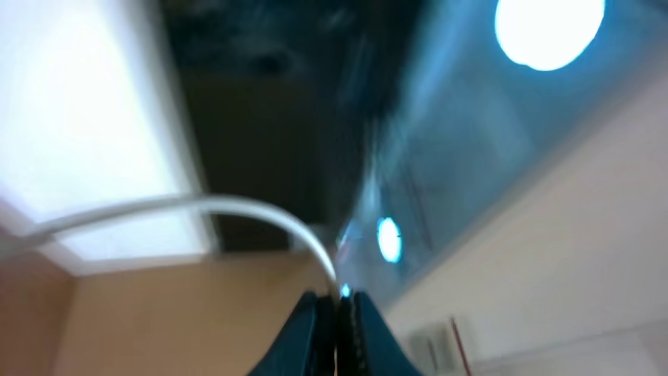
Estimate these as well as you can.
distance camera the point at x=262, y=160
Maybe 30.7 inches.

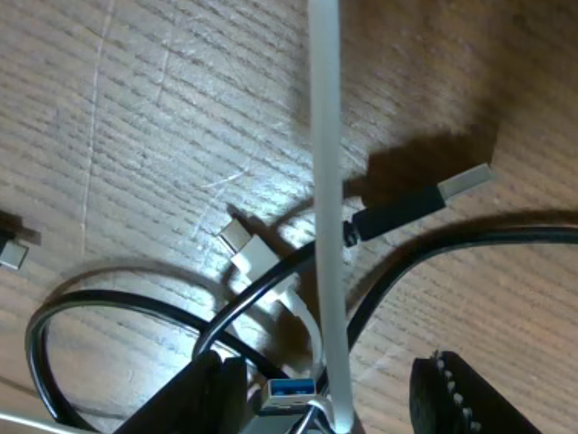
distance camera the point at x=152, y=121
Maybe 4.9 inches.

